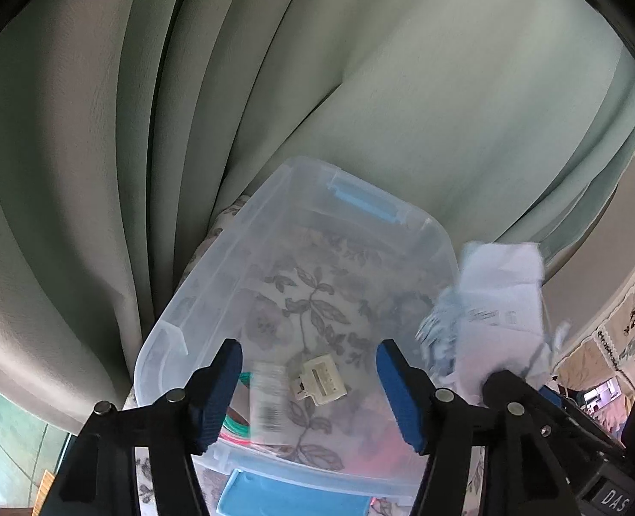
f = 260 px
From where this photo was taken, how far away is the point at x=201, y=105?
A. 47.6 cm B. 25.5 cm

B. 25.5 cm

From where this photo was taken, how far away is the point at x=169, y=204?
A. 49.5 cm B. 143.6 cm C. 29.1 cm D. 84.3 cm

C. 29.1 cm

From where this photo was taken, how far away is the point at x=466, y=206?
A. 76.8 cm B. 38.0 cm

B. 38.0 cm

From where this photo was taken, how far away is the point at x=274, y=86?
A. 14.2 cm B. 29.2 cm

B. 29.2 cm

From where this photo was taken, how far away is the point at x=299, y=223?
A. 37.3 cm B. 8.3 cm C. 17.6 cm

A. 37.3 cm

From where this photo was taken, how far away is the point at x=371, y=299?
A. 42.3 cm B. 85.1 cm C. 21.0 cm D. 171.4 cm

A. 42.3 cm

